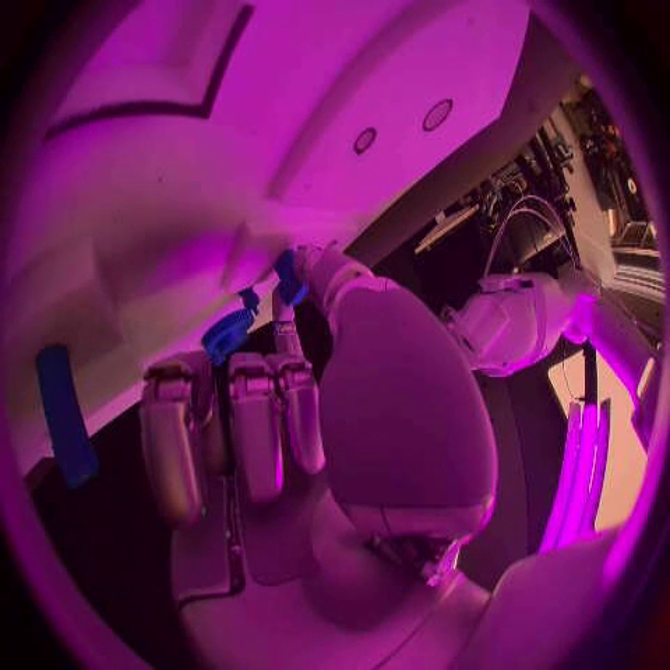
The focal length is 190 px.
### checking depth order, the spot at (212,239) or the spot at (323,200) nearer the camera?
the spot at (212,239)

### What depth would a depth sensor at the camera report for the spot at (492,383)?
roughly 76.6in

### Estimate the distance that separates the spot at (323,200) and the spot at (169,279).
roughly 3.6in

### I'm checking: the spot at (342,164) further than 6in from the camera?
no

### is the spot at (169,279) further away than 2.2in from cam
yes

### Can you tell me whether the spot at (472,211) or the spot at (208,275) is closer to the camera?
the spot at (208,275)

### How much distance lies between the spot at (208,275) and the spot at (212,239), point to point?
roughly 1.1in

